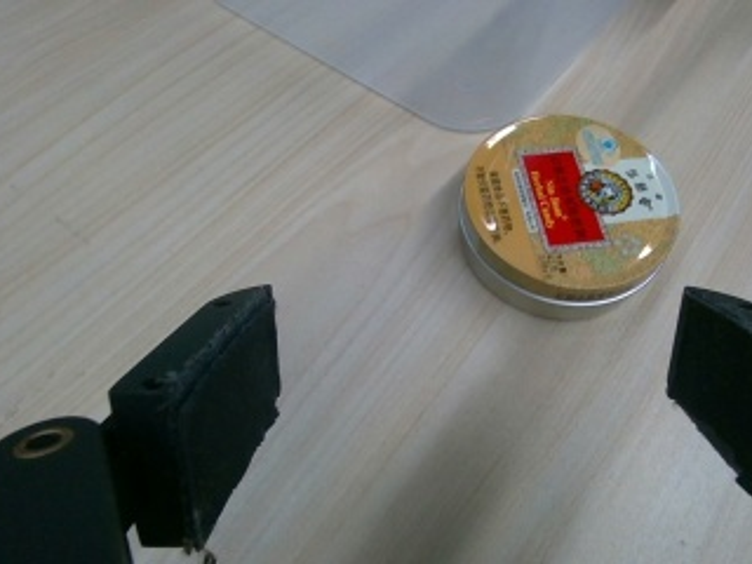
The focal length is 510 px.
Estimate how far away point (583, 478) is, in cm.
14.5
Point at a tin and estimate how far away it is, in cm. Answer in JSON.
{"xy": [569, 212], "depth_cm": 16.2}
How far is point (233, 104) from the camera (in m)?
0.212
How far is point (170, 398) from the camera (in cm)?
6.2
